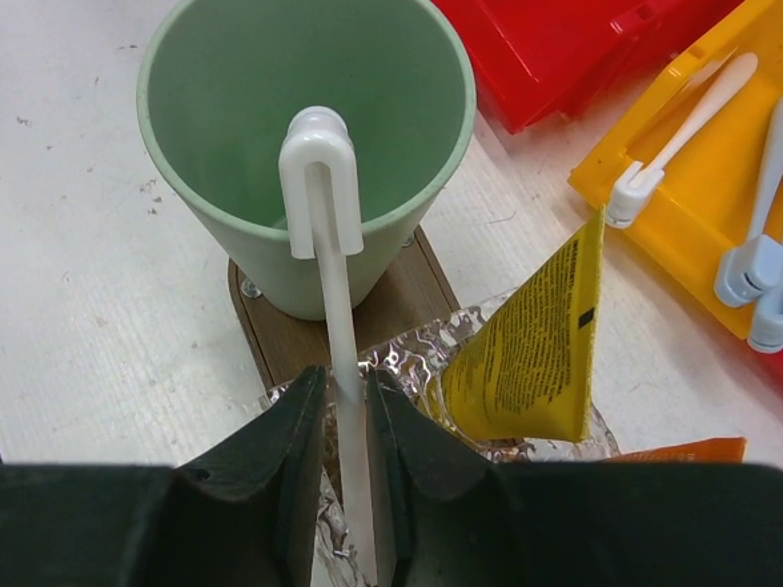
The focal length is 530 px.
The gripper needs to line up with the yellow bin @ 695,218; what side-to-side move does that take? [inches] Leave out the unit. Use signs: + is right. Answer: +6.6
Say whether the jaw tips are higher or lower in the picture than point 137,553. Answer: higher
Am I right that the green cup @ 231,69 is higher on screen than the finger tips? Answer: yes
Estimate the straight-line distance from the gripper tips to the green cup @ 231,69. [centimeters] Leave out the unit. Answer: 10.3
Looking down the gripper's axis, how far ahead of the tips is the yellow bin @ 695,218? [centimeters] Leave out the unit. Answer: 11.7
